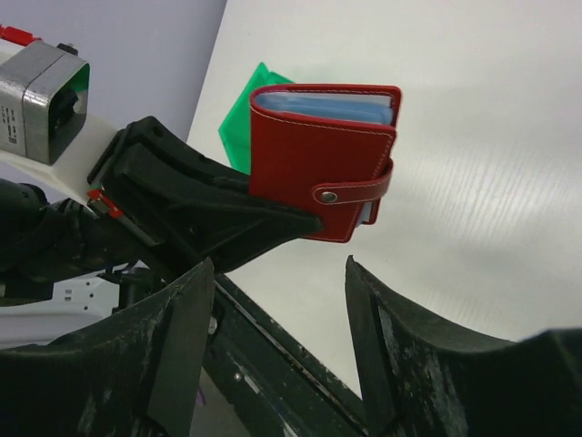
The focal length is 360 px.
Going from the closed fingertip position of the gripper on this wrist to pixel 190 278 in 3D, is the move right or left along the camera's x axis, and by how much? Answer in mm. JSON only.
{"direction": "left", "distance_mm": 28}

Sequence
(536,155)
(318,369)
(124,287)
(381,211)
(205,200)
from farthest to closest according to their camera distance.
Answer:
(124,287) → (318,369) → (381,211) → (536,155) → (205,200)

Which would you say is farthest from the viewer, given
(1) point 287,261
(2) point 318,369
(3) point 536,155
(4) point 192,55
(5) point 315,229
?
(4) point 192,55

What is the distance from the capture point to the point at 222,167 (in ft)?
0.754

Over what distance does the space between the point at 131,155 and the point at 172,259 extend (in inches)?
2.77

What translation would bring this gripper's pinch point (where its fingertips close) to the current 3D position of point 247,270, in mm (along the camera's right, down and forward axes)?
(-64, 58, 401)

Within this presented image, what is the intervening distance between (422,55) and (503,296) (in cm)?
25.4

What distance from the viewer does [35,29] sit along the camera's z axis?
2.031ft

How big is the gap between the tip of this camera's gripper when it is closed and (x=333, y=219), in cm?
9.2

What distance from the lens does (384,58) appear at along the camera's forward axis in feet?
1.352

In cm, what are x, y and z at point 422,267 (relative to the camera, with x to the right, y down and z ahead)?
(12.4, 4.5, 34.2)

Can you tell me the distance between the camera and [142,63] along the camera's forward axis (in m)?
0.736

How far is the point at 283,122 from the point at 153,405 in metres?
0.133

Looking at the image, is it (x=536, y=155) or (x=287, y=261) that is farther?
(x=287, y=261)

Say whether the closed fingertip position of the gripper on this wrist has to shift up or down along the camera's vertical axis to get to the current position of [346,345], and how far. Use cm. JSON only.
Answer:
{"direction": "down", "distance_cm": 11.8}

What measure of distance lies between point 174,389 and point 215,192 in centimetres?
13.3

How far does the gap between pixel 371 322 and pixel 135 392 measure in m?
0.060

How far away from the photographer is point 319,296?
0.433m

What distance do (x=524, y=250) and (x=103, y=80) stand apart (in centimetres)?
76.6

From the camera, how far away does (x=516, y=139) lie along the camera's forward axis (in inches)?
11.64

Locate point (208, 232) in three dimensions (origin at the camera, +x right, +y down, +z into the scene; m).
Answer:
(-0.055, 0.008, 0.230)

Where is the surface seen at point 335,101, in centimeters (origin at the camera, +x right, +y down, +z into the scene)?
(2.1, -5.9, 17.7)

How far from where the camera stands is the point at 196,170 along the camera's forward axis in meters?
0.216

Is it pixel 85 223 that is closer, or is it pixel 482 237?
pixel 85 223

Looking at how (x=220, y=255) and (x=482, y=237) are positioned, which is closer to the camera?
(x=220, y=255)

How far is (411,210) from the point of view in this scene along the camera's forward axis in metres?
0.359

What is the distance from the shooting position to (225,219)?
0.223m
